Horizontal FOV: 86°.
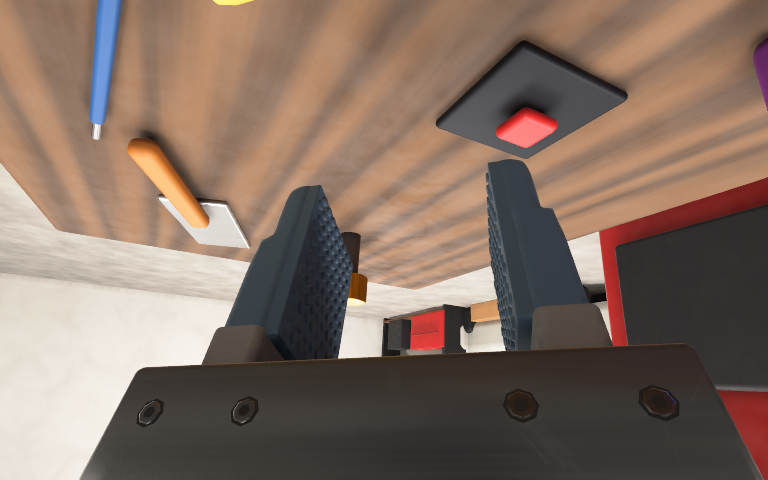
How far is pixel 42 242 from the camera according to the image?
3.742m

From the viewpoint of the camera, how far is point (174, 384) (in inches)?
2.89

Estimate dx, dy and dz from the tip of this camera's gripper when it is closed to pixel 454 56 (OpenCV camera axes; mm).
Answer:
(24, -78, 58)

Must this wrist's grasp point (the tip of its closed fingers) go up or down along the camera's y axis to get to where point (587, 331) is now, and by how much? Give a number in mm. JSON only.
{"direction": "down", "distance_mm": 22}

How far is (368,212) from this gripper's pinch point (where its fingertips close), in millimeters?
242

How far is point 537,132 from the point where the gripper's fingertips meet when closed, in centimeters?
11.7

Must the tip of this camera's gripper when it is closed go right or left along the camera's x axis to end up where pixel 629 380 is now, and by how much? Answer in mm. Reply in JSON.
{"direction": "right", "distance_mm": 26}

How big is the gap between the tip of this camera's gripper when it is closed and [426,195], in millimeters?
203

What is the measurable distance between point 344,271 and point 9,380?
6802 millimetres

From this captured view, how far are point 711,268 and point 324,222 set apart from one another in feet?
2.021

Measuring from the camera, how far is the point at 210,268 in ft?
14.200

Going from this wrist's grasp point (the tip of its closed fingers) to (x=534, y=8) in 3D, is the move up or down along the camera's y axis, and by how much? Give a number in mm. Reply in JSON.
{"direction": "up", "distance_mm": 86}

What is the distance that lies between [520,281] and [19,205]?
3809 millimetres

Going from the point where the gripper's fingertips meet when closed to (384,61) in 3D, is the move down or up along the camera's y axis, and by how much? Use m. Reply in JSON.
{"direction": "up", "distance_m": 0.079}

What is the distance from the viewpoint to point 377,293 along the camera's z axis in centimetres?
507.6

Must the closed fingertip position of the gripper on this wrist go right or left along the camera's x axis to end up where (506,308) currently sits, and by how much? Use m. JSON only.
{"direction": "right", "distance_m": 0.019}

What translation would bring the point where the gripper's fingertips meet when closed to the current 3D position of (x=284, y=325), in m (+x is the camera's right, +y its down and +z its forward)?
(-0.030, 0.025, -0.042)

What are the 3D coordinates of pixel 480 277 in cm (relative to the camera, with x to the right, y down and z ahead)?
(95.2, 37.0, 404.0)

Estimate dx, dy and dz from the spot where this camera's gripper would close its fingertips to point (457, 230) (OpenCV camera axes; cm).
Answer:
(6.3, -0.3, 27.0)

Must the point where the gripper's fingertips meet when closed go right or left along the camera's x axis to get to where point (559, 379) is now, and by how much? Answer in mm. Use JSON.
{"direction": "right", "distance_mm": 17}
